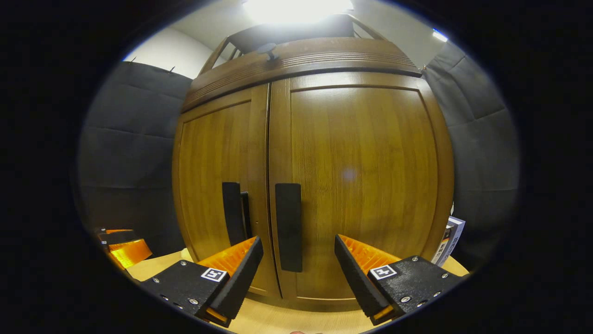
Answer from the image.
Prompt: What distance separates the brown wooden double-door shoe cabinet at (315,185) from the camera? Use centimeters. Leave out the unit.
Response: 18.7

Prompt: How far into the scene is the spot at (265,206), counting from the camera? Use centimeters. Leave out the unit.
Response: 20.6

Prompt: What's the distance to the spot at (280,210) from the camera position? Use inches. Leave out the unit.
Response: 6.4

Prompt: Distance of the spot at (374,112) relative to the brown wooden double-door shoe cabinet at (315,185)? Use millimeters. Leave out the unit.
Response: 137

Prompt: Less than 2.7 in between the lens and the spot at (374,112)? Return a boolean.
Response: False

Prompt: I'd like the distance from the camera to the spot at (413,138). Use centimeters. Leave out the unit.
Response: 15.0

